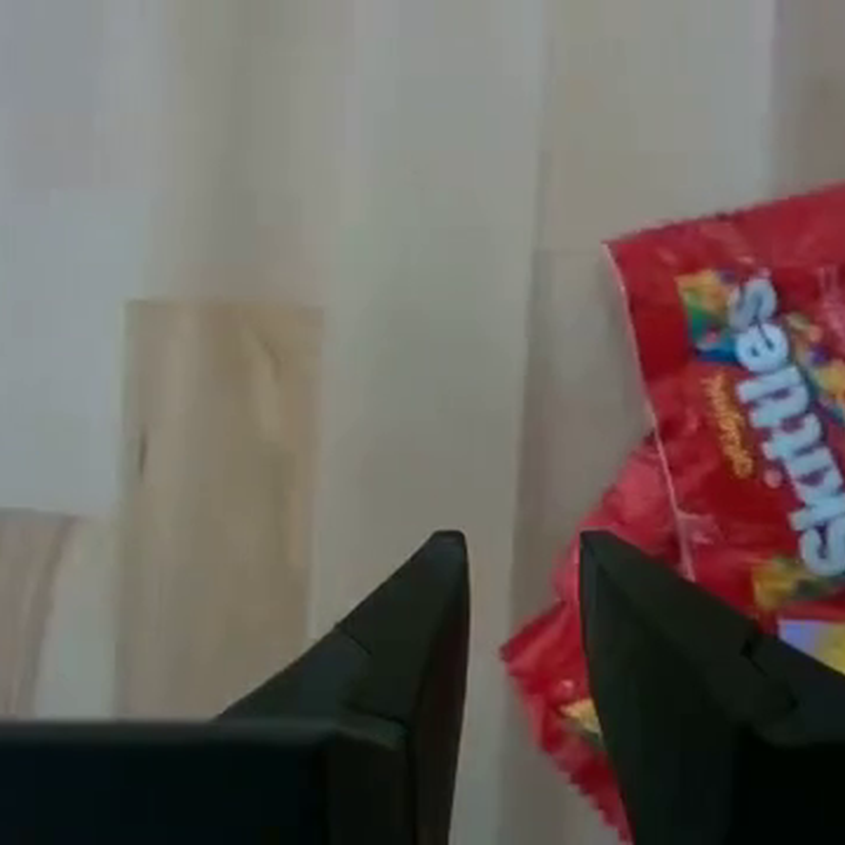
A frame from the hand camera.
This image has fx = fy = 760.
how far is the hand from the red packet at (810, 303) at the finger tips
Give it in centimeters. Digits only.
8.2

